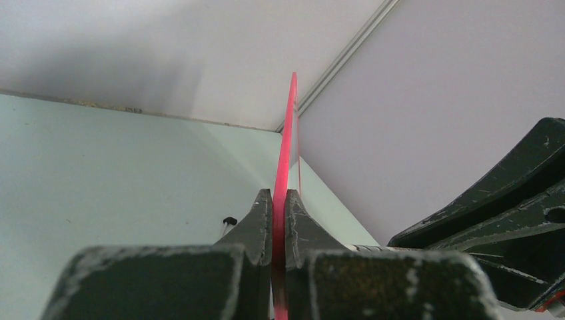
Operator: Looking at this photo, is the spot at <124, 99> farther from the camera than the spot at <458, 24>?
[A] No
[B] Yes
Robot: [A]
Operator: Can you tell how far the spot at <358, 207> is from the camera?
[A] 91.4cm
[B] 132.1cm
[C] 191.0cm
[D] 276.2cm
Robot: [A]
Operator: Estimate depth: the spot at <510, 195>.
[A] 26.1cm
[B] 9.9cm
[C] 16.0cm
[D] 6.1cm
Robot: [C]
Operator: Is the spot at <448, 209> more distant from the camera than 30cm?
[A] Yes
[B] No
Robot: [B]
